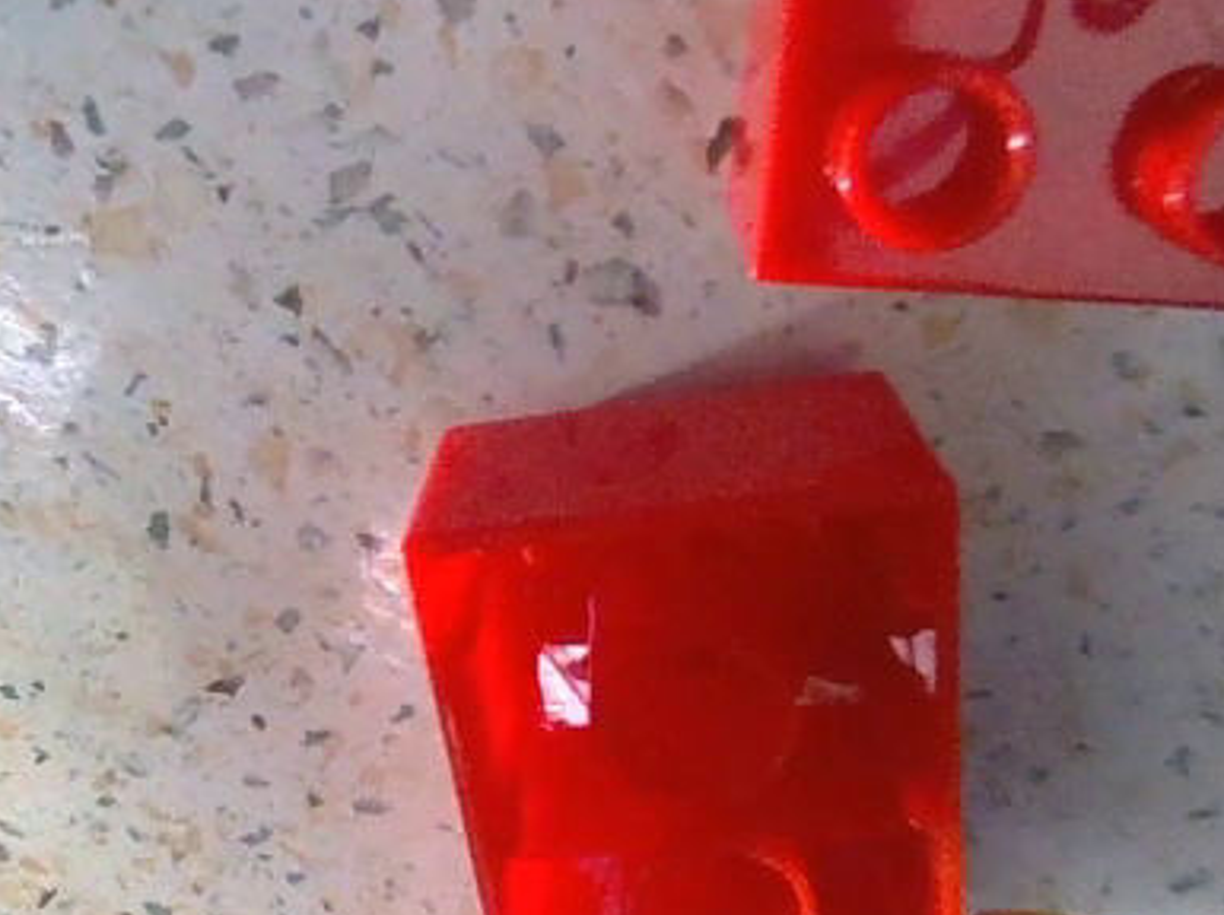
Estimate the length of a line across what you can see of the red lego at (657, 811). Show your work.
Actual size ≈ 3.3 cm
Edge pixels: (461, 815), (963, 806)
Size in the image = √((963 − 461)² + (815 − 806)²) = 502 px
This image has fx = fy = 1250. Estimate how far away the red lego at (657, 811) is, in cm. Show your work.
Distance = focal length × actual size ÷ size in the image = 1250 × 3.3 ÷ 502 = 8.2 cm
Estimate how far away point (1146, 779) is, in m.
0.102
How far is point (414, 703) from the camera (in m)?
0.107
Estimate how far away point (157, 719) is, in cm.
11.0
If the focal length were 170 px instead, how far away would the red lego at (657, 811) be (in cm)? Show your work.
Distance = focal length × actual size ÷ size in the image = 170 × 3.3 ÷ 502 = 1.1 cm
